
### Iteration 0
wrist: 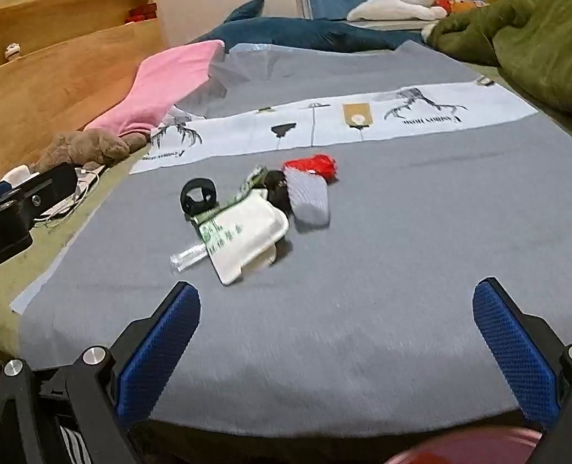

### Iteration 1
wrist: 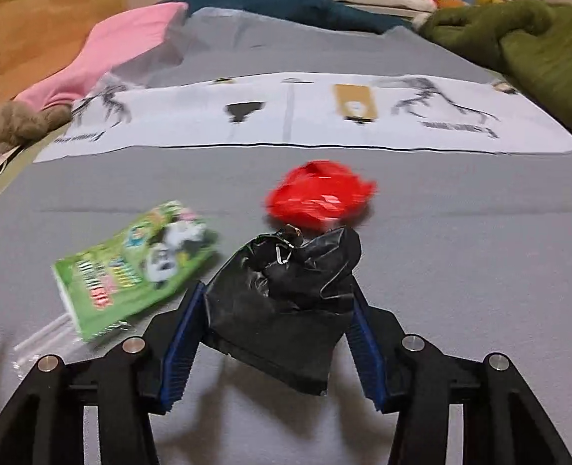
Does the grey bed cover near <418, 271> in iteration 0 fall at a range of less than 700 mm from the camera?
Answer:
yep
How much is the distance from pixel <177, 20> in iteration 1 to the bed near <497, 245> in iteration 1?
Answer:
~1019 mm
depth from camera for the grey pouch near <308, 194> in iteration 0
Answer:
~412 mm
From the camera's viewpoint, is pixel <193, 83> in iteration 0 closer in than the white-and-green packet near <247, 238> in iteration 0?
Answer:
nope
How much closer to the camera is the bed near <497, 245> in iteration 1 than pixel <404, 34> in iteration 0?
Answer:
1003 mm
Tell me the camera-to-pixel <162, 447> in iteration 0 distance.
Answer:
~406 mm
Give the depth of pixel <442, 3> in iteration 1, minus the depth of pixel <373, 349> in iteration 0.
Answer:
750 mm
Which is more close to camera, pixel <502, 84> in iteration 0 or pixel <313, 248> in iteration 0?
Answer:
pixel <313, 248> in iteration 0
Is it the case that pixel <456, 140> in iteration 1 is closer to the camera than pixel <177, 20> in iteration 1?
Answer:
yep
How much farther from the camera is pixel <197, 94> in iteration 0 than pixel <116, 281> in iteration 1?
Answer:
799 mm
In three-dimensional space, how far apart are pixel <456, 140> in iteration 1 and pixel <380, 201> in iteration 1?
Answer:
~183 mm
